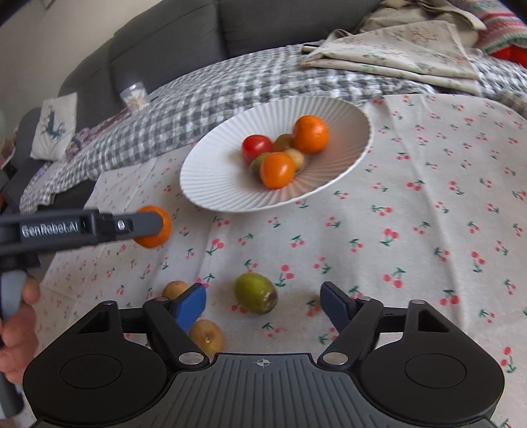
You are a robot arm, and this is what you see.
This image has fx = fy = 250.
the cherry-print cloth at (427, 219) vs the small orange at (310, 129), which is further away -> Looks like the small orange.
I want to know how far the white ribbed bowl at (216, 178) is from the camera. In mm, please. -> Roughly 269 mm.
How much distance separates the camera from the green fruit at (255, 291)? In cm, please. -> It's about 16.3 cm away.
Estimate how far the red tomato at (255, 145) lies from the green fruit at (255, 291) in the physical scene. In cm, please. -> Roughly 17.2 cm in a straight line.
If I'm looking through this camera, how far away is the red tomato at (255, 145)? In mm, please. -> It's 267 mm away.
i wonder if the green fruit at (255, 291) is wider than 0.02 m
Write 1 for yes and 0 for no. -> 1
